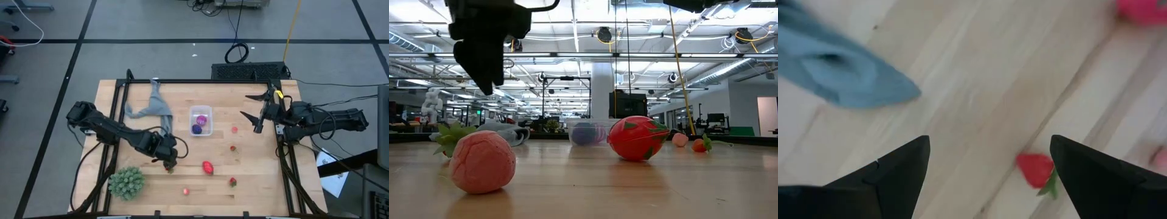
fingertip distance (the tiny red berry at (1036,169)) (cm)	8.9
